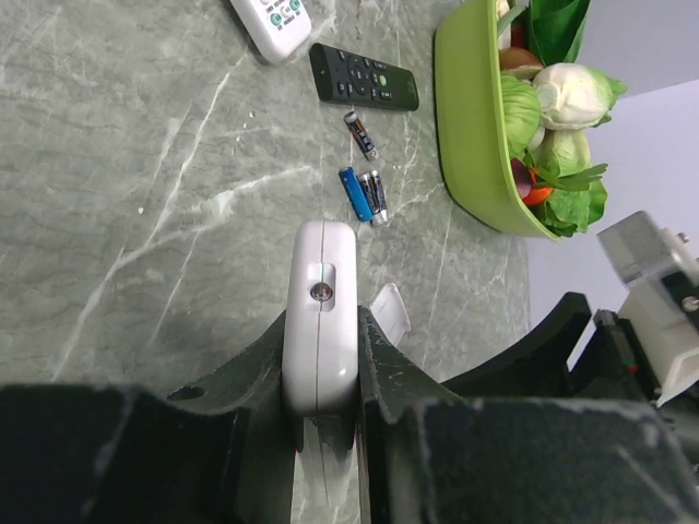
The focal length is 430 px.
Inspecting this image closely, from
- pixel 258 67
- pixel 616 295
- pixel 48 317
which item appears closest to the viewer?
pixel 48 317

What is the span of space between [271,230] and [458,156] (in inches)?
11.09

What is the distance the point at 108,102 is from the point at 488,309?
1.700ft

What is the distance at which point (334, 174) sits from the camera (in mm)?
312

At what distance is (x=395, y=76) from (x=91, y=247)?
303mm

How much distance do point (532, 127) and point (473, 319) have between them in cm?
23.2

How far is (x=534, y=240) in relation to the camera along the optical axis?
0.852 meters

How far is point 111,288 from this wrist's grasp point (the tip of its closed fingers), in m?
0.095

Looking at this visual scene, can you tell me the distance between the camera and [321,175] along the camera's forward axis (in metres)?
0.300

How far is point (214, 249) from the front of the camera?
0.716 ft

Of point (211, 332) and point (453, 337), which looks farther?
point (453, 337)

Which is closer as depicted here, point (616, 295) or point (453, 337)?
point (453, 337)

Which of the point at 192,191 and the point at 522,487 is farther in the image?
the point at 192,191

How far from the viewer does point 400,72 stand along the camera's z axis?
392mm

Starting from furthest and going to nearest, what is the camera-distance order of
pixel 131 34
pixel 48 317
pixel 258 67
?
pixel 258 67, pixel 131 34, pixel 48 317

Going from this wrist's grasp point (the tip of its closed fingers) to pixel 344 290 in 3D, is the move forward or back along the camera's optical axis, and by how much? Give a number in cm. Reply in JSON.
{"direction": "back", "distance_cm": 4.8}

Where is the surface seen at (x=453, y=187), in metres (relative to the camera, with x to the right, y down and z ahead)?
(0.119, -0.087, 0.481)

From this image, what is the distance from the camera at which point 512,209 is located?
462 millimetres

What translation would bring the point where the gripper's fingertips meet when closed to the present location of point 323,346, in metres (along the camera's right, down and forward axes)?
(0.001, 0.000, -0.057)

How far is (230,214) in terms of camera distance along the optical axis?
0.229 m

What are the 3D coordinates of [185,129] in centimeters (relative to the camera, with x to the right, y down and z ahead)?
(-8.0, -6.7, 21.0)

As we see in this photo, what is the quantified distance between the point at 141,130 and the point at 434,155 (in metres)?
0.344

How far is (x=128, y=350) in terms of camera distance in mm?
177

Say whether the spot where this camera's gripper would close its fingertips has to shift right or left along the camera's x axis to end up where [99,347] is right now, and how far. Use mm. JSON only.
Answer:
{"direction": "left", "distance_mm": 92}

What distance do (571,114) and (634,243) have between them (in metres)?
0.352

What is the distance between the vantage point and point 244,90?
24.5 cm

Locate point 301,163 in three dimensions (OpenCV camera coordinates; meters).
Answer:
(-0.030, -0.067, 0.282)
